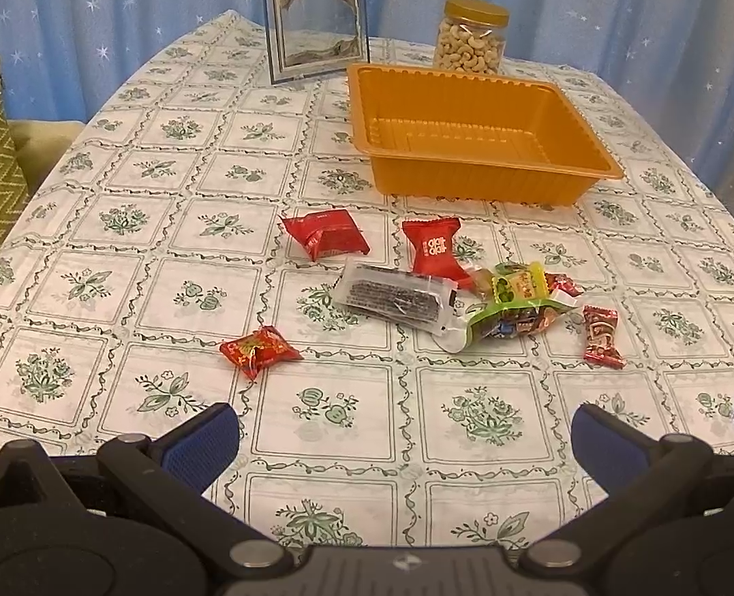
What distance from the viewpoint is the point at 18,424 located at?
0.270 metres

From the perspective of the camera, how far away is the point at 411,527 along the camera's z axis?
0.262 meters

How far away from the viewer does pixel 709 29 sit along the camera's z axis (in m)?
0.821

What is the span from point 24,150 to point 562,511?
3.669 feet

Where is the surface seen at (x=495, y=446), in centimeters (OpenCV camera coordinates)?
(8.0, 9.4, 30.2)

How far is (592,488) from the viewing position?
0.279 m

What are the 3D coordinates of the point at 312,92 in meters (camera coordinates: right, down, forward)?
(-0.077, -0.274, 0.643)

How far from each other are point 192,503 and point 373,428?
0.239m

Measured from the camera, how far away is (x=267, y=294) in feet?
1.245

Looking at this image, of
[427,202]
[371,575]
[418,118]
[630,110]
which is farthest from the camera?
[630,110]

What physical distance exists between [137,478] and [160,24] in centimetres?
107.8

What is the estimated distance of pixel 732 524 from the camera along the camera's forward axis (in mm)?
54

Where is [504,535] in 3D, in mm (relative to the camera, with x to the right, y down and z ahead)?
(76, 136, 260)

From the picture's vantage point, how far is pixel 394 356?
34.9 cm

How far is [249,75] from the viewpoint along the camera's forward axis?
673mm

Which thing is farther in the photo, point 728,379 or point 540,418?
point 728,379

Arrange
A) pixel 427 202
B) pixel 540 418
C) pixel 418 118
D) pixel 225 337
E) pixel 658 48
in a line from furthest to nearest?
pixel 658 48 → pixel 418 118 → pixel 427 202 → pixel 225 337 → pixel 540 418

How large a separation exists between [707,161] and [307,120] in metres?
1.144

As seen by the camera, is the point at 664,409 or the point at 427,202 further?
the point at 427,202

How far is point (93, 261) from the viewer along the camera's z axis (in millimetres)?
383

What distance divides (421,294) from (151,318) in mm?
198

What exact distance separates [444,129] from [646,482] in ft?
1.882

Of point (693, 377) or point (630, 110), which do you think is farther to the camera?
point (630, 110)
